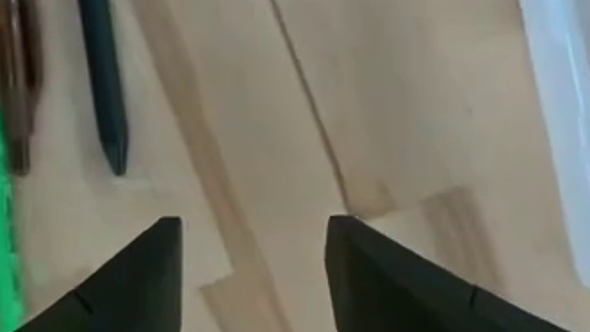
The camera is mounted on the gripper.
What's the camera depth reading for the point at (x=225, y=116) (centimetres)? Reply in plain English.
It's 19 cm away.
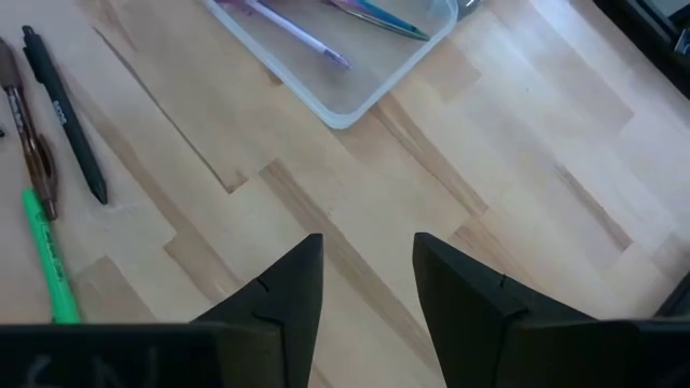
What's the camera depth reading for the point at (x=202, y=202) (centimetres)? Reply in plain English.
It's 25 cm away.
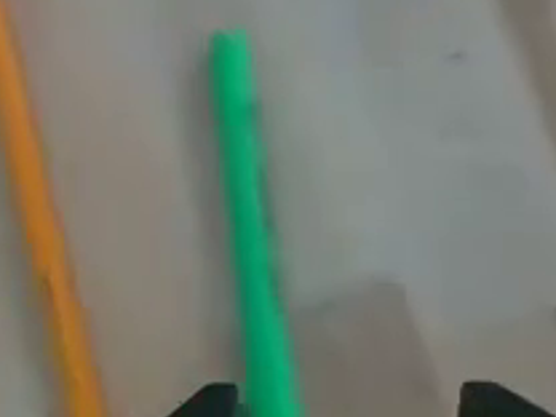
What's the camera depth reading for the point at (x=471, y=265) (centimetres)? Reply in plain English.
It's 20 cm away.
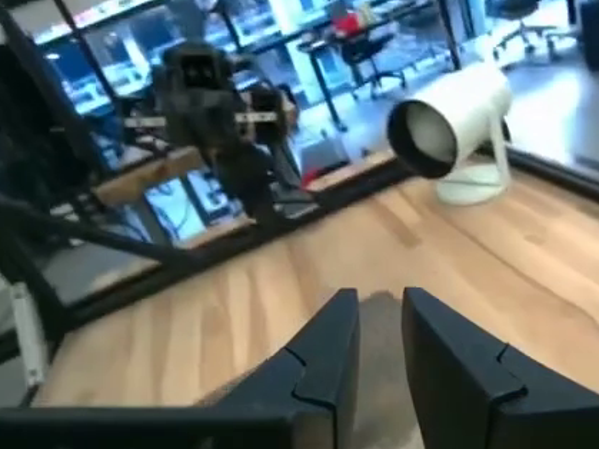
What's the camera depth reading for the point at (x=571, y=293) (centimetres)? Reply in plain English.
It's 40 cm away.
